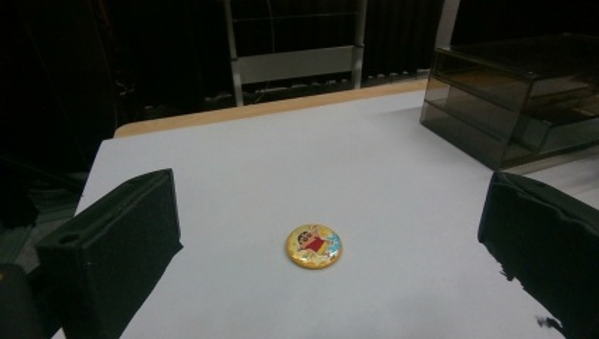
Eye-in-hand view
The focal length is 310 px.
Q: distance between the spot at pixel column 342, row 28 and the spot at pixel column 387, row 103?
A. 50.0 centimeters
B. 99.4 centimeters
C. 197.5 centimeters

C. 197.5 centimeters

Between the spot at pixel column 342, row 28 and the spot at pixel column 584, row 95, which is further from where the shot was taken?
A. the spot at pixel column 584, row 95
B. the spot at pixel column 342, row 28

B. the spot at pixel column 342, row 28

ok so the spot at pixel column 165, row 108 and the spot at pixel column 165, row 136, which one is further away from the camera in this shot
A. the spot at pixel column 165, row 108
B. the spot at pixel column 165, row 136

A. the spot at pixel column 165, row 108

